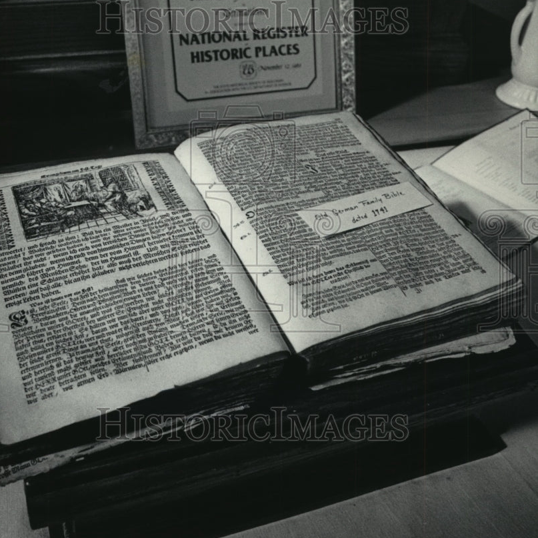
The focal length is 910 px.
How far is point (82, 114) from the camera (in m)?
1.211
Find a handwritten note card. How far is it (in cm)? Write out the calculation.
Position in the image: (364, 208)
Opposite edges: (307, 223), (423, 195)
Apparent span = sqrt((423 - 307)**2 + (223 - 195)**2) = 119 px
Physical span ~ 12.0 cm
Distance from the camera = focal length * physical span / apparent span = 910 * 12.0 / 119 = 91.8 cm
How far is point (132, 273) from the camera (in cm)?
83.6
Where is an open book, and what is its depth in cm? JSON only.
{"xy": [195, 284], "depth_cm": 82.6}
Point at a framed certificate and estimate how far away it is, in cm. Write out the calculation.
Position in the image: (234, 25)
Opposite edges: (126, 41), (352, 7)
Apparent span = sqrt((352 - 126)**2 + (41 - 7)**2) = 229 px
Physical span ~ 28.8 cm
Distance from the camera = focal length * physical span / apparent span = 910 * 28.8 / 229 = 114.4 cm
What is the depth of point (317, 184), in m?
0.948
